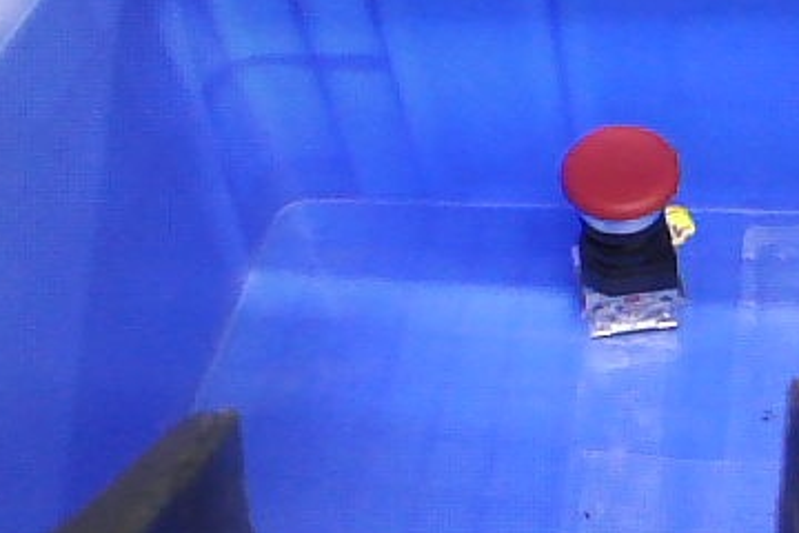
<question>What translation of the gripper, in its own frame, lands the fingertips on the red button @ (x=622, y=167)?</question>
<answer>39 millimeters right, 44 millimeters down, 221 millimeters forward</answer>
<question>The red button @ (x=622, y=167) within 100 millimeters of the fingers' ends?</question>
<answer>no</answer>
